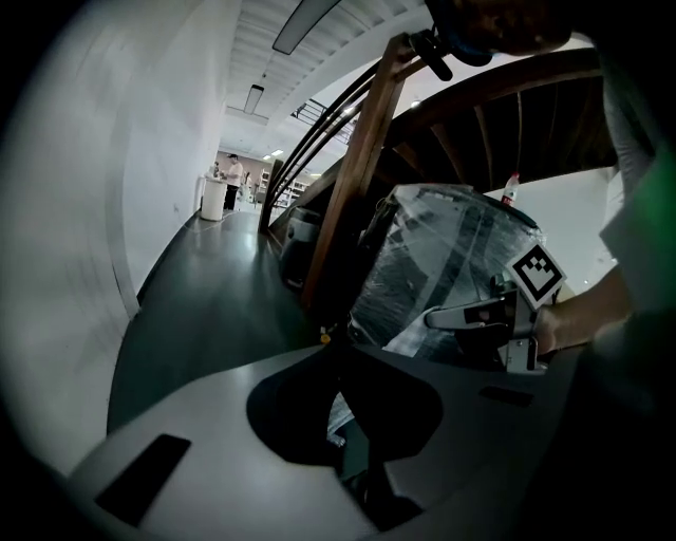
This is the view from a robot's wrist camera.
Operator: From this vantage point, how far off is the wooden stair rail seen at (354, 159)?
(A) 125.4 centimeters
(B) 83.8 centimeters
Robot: B
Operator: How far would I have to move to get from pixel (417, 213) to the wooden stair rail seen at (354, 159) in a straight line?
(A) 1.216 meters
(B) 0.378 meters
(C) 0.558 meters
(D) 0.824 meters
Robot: C
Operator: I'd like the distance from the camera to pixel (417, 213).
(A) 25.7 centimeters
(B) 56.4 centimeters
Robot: B
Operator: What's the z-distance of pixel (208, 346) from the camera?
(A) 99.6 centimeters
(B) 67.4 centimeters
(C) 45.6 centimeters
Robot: B
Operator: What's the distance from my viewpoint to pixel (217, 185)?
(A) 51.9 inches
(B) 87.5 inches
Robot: B
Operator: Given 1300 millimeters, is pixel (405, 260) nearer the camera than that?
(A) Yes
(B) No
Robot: A
